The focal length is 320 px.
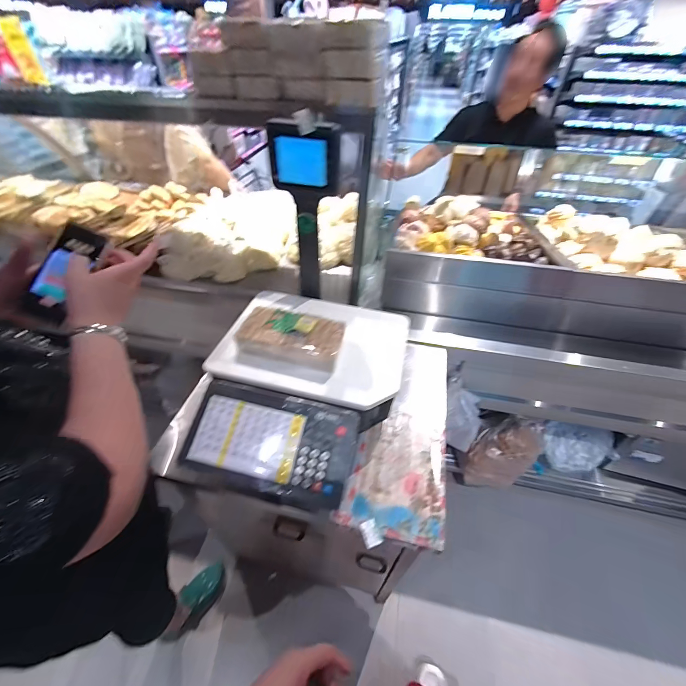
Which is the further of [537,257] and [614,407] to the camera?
[614,407]

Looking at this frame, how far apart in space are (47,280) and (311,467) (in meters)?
0.51

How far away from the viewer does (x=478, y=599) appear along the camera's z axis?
138.2 cm

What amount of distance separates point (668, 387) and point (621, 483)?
1.789 feet

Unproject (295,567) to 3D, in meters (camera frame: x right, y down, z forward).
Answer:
(-0.178, 0.843, 1.201)

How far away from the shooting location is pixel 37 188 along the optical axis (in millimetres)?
1700

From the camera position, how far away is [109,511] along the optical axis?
335 mm

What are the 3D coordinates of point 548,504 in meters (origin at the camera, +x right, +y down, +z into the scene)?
(0.973, 0.766, 1.516)

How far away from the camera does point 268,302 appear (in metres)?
0.81

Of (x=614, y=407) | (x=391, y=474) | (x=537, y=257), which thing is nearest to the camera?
(x=391, y=474)

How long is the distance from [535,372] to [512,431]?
597 millimetres

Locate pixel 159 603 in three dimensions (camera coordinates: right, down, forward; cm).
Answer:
(-45.3, 64.4, 79.0)

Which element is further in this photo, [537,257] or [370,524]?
[537,257]

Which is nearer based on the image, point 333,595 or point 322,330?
point 322,330

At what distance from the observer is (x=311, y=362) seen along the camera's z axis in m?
0.63

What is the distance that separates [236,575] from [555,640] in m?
1.13

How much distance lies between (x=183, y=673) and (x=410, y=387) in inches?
46.11

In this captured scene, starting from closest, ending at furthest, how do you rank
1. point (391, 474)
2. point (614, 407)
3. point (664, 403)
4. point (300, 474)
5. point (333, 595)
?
point (300, 474)
point (391, 474)
point (333, 595)
point (664, 403)
point (614, 407)

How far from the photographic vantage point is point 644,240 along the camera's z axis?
1.20 m

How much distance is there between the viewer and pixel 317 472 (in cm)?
55.7

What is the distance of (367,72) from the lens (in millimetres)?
738

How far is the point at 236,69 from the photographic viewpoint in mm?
831

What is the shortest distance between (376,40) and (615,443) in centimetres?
152.8
